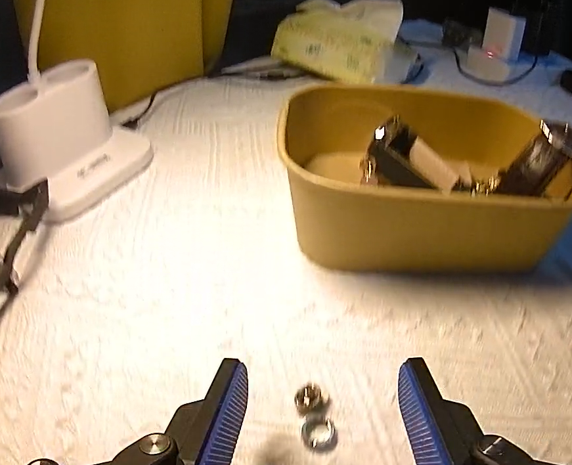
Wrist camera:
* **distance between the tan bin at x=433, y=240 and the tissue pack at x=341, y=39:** 240 mm
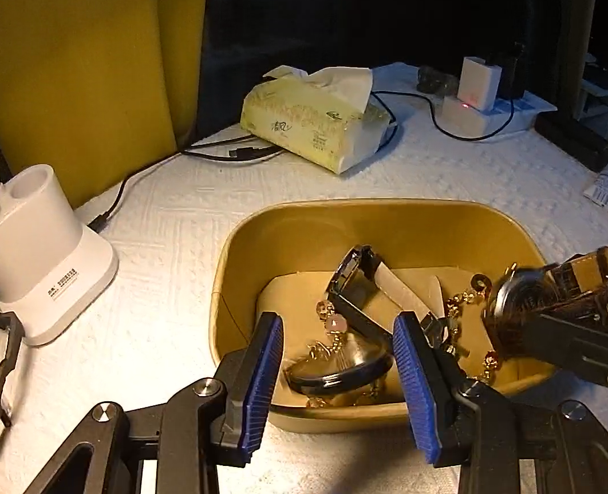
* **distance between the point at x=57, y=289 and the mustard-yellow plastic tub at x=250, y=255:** 148 mm
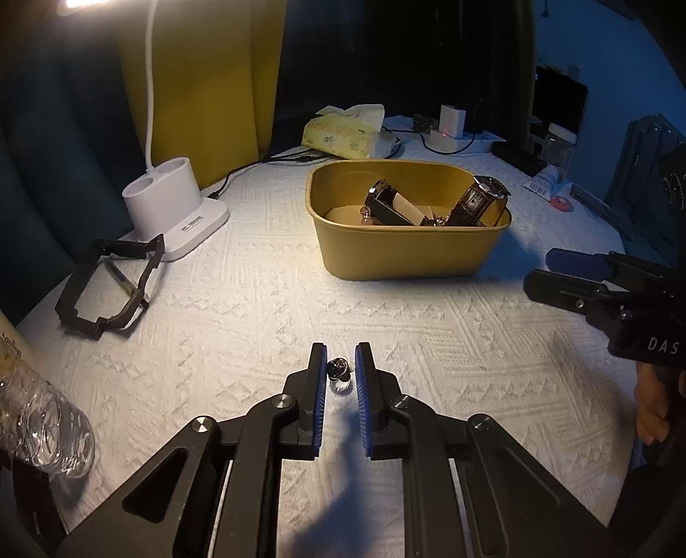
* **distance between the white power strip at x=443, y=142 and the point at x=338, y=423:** 474 mm
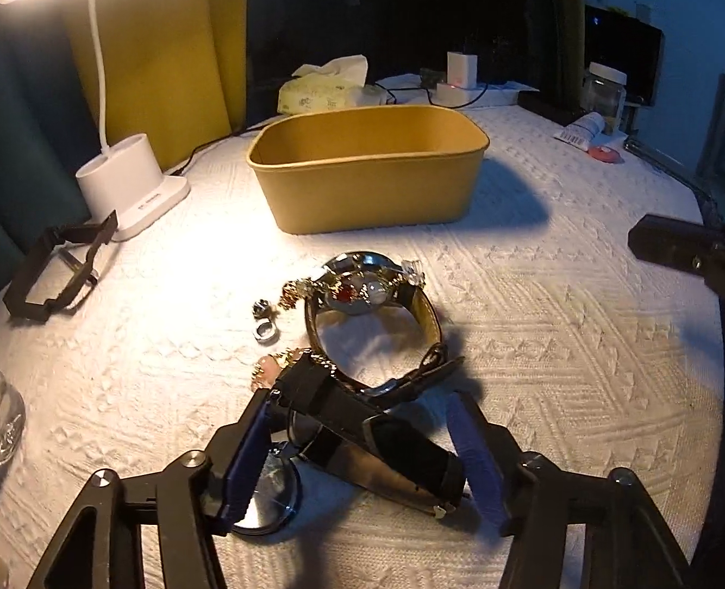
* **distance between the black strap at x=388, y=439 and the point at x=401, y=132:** 260 mm
